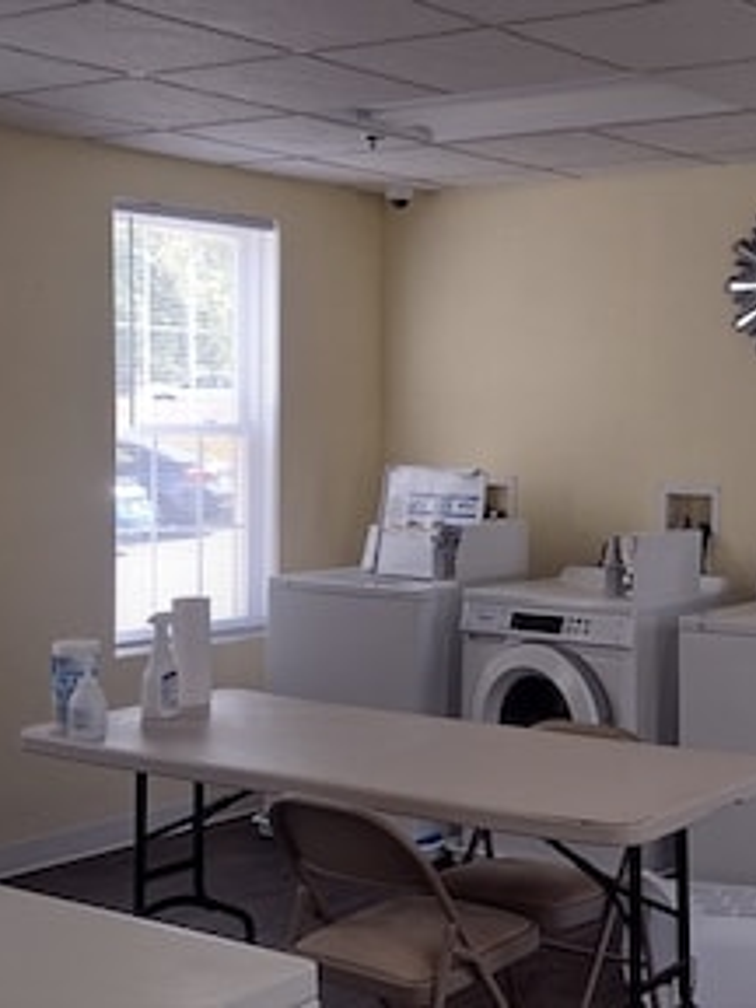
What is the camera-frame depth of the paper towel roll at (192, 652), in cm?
412.9
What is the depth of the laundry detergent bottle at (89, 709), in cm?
388.9
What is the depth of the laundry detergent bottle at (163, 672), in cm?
403.5
